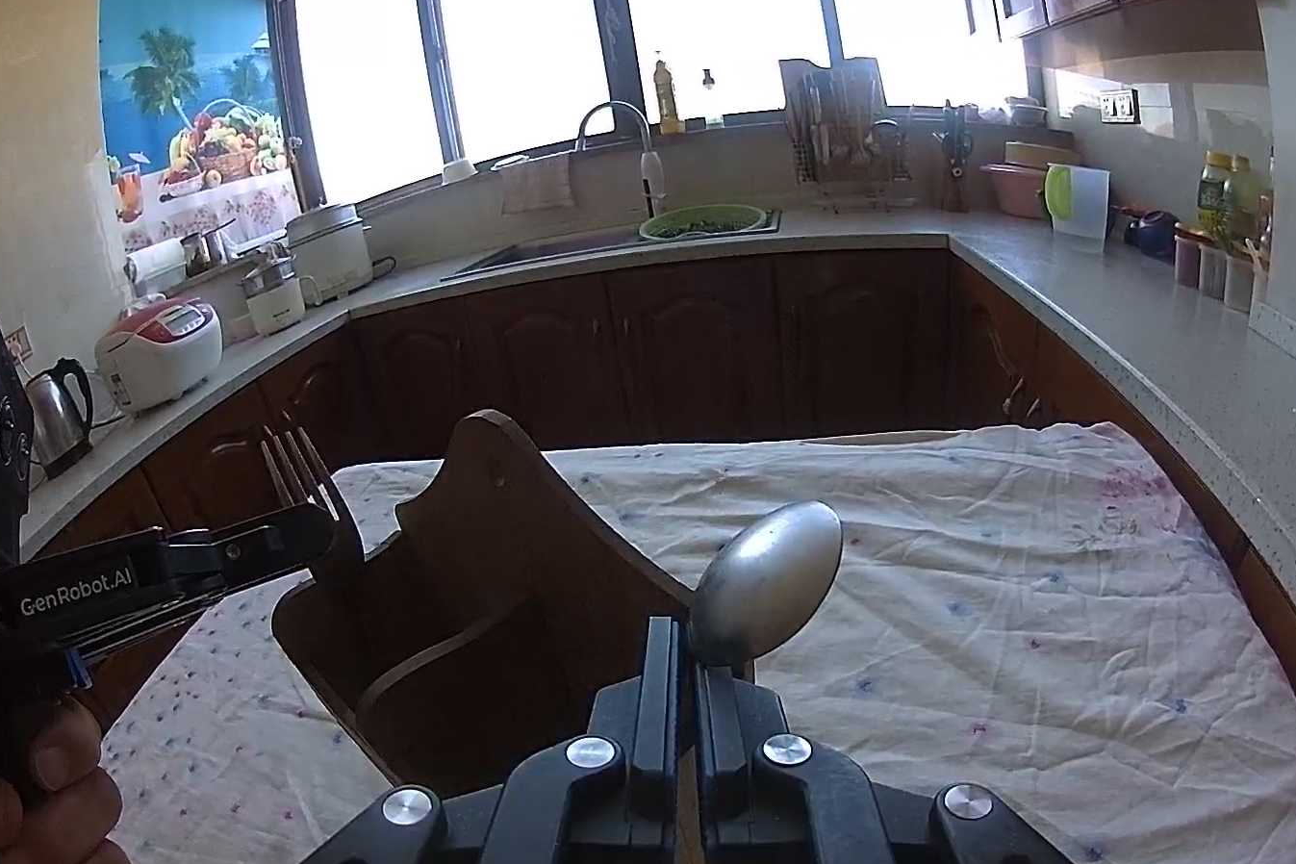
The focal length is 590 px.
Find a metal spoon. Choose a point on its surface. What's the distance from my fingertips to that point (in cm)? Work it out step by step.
Where the fingertips would meet: at (681, 645), depth ≈ 12.9 cm
Metal spoon: at (762, 587), depth ≈ 10.7 cm
Ahead = object depth - fingertip depth = 10.7 - 12.9 = -2.2 cm
Right of the fingertips ≈ 1.5 cm
Down from the fingertips ≈ -1.7 cm
Total distance = sqrt(ahead^2 + right^2 + down^2) = sqrt((-2.2)^2 + 1.5^2 + (-1.7)^2) = 3.2 cm
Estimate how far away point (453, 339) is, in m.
1.291
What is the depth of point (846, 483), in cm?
40.2
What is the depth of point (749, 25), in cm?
137.1
